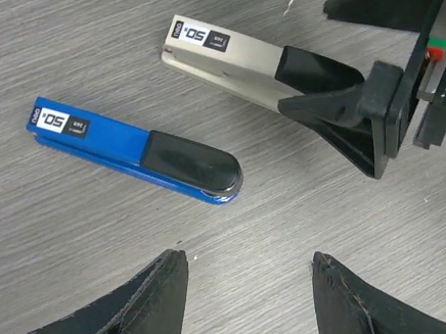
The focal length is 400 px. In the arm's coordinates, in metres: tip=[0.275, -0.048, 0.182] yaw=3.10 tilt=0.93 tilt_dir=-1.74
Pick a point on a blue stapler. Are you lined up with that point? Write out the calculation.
Blue stapler: at (133, 151)
Spot straight below the gripper: (213, 241)
Error right in the image ≈ -0.055 m
Error up in the image ≈ 0.059 m
Image right, in the arm's axes = (cos(yaw), sin(yaw)) = (cos(3.10), sin(3.10)) = (-0.999, 0.042)
Image up, in the arm's axes = (-sin(yaw), cos(yaw)) = (-0.042, -0.999)
Move = error right * image right + error up * image up = -0.055 * (-0.999, 0.042) + 0.059 * (-0.042, -0.999) = (0.052, -0.061) m
Target = tip + move = (0.275, -0.048) + (0.052, -0.061) = (0.327, -0.109) m
Distance to move = sqrt(0.052^2 + (-0.061)^2) = 0.080 m
Lined up (within 0.02 m)? 0.080 >= 0.02, so no
